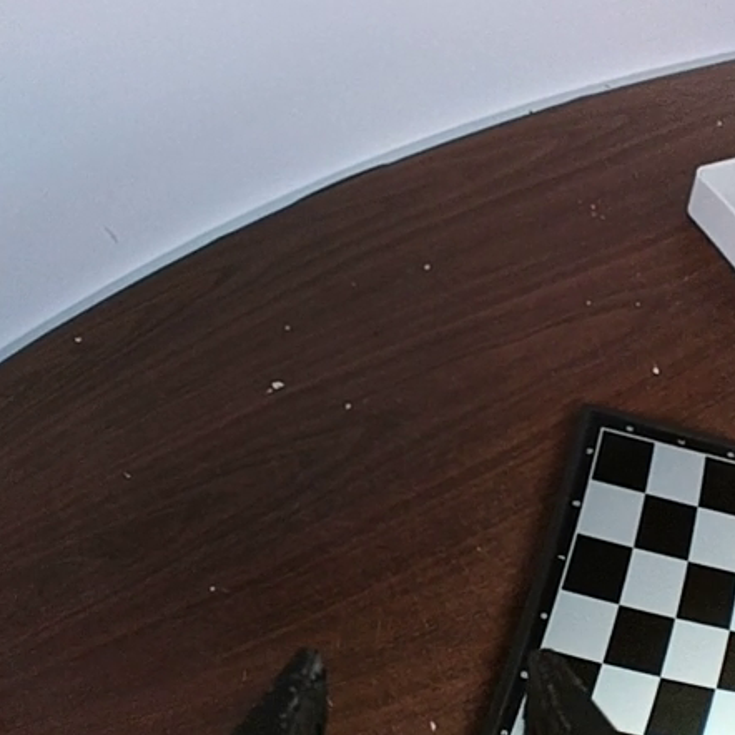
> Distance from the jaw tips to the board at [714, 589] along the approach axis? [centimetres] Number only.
13
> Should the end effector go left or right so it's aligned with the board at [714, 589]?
right
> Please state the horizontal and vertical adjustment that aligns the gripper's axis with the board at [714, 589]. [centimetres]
right: 15, down: 12
